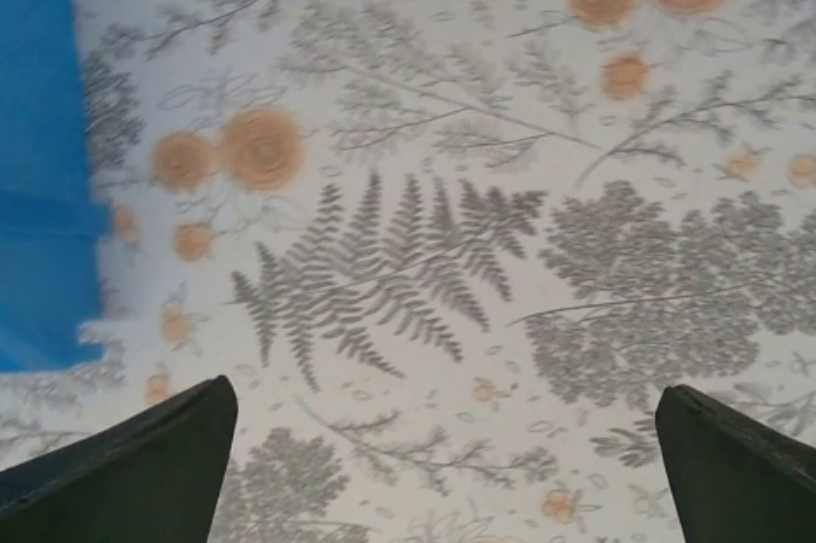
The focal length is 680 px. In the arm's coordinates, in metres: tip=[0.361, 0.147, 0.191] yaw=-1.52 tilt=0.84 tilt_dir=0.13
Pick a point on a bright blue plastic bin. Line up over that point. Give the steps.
Bright blue plastic bin: at (0, 220)
Where the gripper would land: (484, 339)
Offset right in the picture ≈ -0.182 m
Offset up in the picture ≈ 0.050 m
Picture right, in the arm's axes = (cos(yaw), sin(yaw)) = (cos(-1.52), sin(-1.52)) = (0.051, -0.999)
Picture up, in the arm's axes = (-sin(yaw), cos(yaw)) = (0.999, 0.051)
Move = offset right · picture right + offset up · picture up = -0.182 · (0.051, -0.999) + 0.050 · (0.999, 0.051) = (0.041, 0.184) m
New position = tip + move = (0.361, 0.147) + (0.041, 0.184) = (0.402, 0.331) m
Distance to move = √(0.041² + 0.184²) = 0.189 m
Lined up to begin with (within 0.02 m)? 0.189 ≥ 0.02, so no
